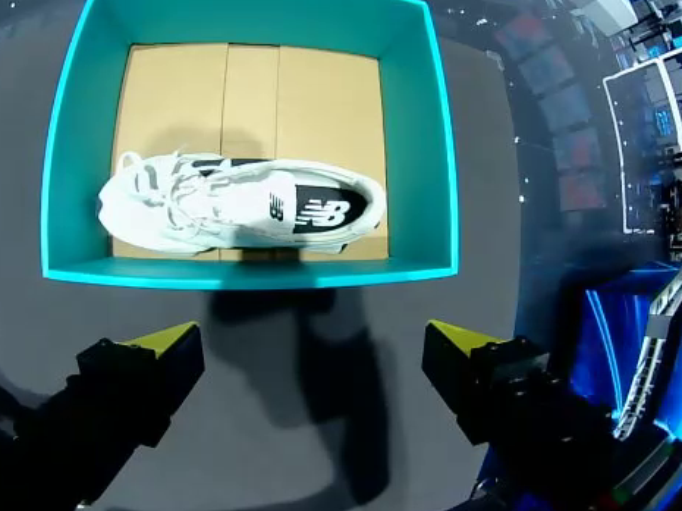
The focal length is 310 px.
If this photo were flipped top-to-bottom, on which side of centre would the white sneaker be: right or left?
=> left
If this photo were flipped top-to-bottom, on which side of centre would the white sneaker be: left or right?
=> left
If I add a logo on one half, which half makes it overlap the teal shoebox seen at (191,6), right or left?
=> left
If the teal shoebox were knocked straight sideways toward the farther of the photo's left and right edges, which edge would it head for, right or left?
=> right
